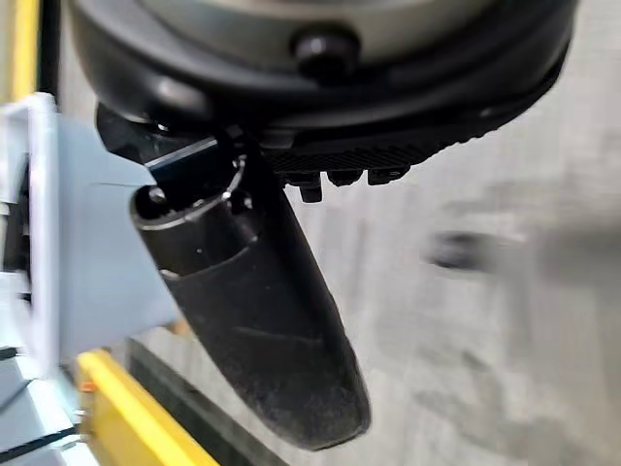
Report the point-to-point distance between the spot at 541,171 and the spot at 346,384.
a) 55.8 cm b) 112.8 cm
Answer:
a) 55.8 cm
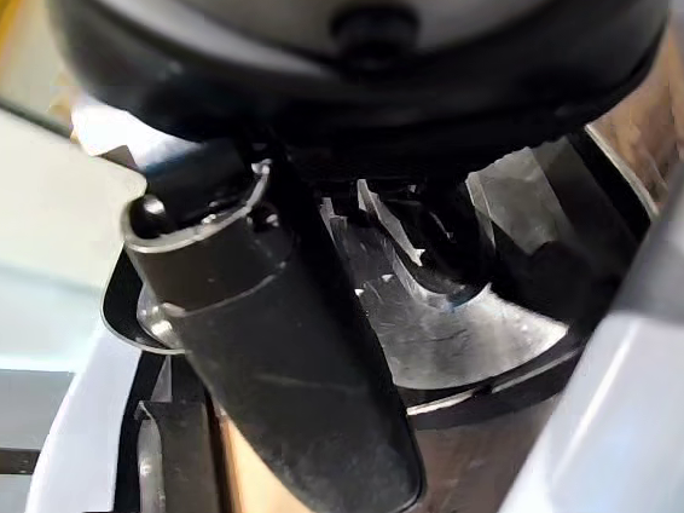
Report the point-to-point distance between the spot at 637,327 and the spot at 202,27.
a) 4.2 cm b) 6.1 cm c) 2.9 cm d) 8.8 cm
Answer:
d) 8.8 cm
